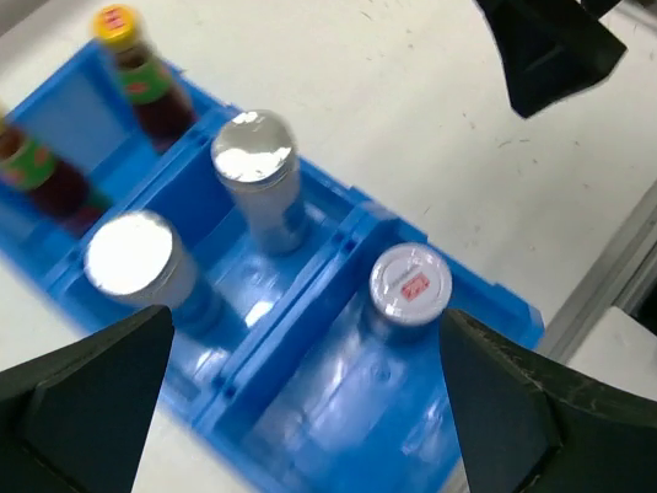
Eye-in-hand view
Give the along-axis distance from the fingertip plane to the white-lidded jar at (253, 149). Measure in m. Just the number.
0.198
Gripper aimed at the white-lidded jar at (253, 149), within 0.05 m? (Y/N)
N.
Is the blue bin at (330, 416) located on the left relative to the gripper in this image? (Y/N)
N.
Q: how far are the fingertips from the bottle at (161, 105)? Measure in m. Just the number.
0.309
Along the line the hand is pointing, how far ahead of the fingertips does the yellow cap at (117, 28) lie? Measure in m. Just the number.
0.253
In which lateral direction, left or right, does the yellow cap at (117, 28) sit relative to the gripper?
left
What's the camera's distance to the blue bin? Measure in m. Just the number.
0.423
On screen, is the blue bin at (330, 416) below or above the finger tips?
Below.
